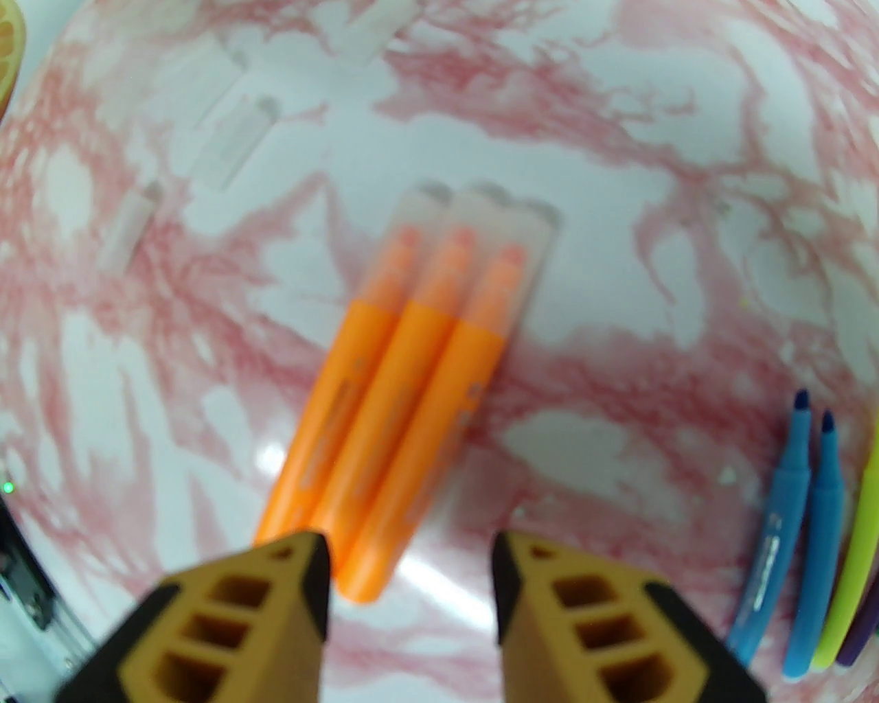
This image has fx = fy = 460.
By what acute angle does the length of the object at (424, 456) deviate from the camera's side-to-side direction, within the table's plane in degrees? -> 66
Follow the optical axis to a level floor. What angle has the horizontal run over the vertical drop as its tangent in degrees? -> 10
